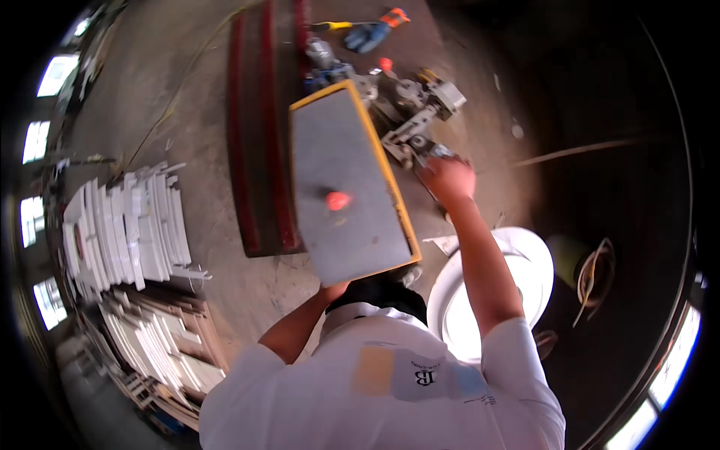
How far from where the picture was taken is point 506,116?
1175mm

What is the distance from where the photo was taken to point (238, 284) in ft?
5.170

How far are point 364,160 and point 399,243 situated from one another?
13.1 centimetres

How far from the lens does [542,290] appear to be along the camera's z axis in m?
0.584

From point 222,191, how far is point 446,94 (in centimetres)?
158.9

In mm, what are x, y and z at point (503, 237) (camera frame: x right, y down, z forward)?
(421, 28, 585)

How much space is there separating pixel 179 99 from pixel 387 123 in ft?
6.851

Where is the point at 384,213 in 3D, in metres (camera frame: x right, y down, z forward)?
(0.035, -0.022, 0.333)

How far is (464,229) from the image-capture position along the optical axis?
395 millimetres

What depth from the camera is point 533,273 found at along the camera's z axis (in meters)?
0.570

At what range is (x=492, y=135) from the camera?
1.248 m

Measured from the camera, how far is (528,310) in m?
0.597

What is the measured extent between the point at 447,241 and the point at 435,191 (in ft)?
0.740

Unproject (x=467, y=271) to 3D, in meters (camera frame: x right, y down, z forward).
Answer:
(0.200, 0.081, 0.394)

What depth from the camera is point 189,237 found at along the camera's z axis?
1595 mm

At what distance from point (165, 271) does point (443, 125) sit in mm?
1694

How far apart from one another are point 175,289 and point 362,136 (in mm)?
2329

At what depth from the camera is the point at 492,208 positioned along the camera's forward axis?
4.442ft
